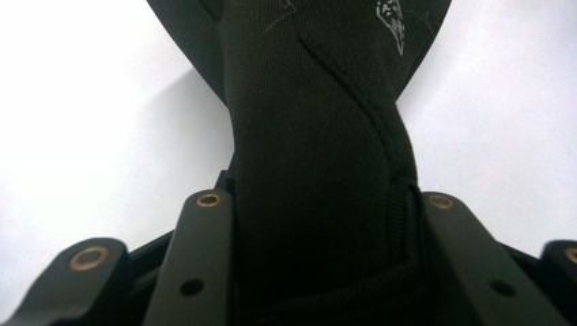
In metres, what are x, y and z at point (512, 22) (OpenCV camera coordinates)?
(0.131, -0.083, 0.171)

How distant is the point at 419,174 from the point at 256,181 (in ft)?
0.328

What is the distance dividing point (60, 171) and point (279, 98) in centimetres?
12.0

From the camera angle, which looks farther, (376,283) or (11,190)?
(11,190)

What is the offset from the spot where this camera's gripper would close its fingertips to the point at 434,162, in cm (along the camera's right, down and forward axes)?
(6.3, -0.2, 3.5)

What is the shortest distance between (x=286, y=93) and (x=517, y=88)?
15.3 cm

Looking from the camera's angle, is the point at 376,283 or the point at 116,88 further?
the point at 116,88

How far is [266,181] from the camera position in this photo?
2.93 inches

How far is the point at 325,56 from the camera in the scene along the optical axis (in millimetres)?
77

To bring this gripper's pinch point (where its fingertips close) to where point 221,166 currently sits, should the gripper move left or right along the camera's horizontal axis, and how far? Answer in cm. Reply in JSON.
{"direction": "left", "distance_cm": 4.2}

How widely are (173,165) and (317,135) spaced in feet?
0.296

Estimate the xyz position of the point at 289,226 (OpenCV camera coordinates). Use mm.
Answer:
(0, 15, 71)

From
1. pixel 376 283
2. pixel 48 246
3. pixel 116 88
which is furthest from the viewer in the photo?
pixel 116 88

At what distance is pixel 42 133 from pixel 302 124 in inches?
5.37

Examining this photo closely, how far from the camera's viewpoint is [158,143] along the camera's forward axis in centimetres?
14.1

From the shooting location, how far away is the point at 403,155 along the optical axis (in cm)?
7.8

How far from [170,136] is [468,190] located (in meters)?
0.148

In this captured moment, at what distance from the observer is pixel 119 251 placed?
6.2 centimetres

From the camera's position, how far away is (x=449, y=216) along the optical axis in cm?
7.4

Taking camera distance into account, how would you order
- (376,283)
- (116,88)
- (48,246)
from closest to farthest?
(376,283) → (48,246) → (116,88)

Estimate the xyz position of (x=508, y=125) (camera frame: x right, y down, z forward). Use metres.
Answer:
(0.116, -0.020, 0.154)

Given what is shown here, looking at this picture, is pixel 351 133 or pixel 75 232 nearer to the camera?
pixel 351 133

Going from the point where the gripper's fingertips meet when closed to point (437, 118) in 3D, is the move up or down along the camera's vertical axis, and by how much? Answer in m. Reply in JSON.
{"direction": "up", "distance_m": 0.025}

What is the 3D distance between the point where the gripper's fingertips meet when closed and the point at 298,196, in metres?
0.041

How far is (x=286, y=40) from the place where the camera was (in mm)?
80

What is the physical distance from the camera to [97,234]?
12.9 cm

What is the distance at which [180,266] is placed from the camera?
5.7 cm
